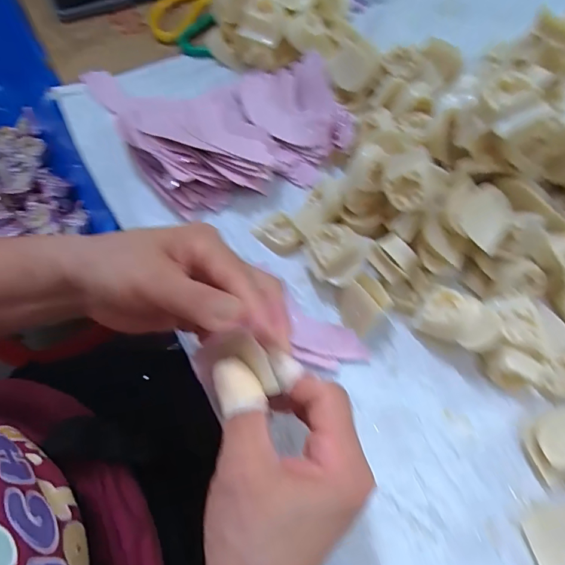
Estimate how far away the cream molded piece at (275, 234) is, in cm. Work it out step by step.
Endpoints: (266, 218), (294, 252)
Physical size ≈ 4.1 cm
Size in pixels = √((294 − 266)² + (252 − 218)²) = 44 px
Focal length ≈ 410 px
Depth = focal length × physical size / size in pixels = 410 × 4.1 / 44 = 38.2 cm
